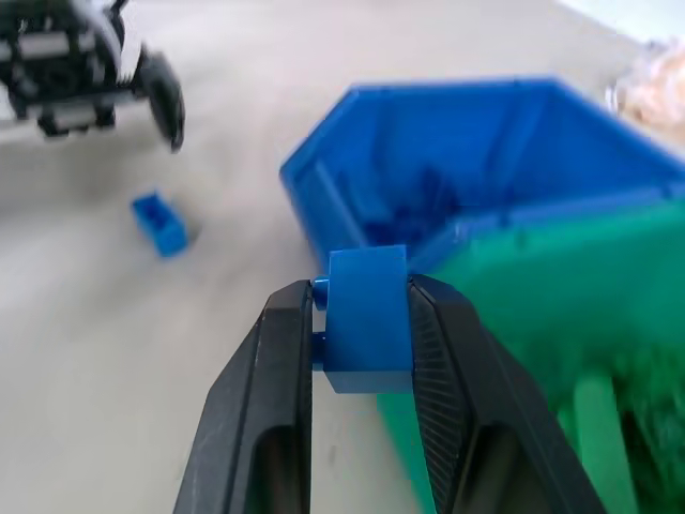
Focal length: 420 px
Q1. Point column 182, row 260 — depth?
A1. about 247 mm

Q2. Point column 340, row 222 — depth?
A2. about 205 mm

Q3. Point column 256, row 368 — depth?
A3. about 66 mm

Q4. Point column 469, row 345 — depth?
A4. about 68 mm

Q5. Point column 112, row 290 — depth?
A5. about 229 mm

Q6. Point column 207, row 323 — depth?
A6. about 219 mm

